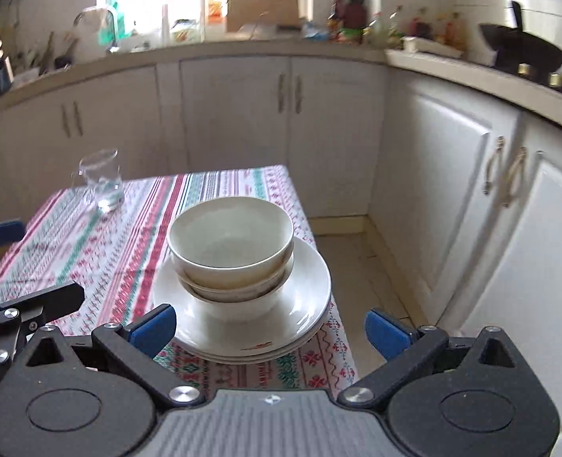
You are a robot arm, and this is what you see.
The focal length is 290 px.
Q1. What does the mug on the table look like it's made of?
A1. Clear glass

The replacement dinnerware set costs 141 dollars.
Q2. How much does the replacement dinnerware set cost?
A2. The replacement dinnerware set costs 141 dollars.

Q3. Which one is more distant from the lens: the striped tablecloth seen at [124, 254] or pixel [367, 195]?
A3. pixel [367, 195]

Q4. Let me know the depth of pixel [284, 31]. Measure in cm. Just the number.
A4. 116

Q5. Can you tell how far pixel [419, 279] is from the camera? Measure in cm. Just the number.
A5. 89

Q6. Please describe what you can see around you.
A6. I'm in a kitchen with pale cabinets and a curved countertop holding bottles, a dark pan and other items. In front of me is a table with a patterned striped cloth, where bowls are stacked on plates near a clear glass mug. Dark gripper parts with blue tips show along the bottom and left of my view.

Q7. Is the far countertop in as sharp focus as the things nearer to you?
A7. No, the items on the far countertop look softer and blurrier than the things nearby.

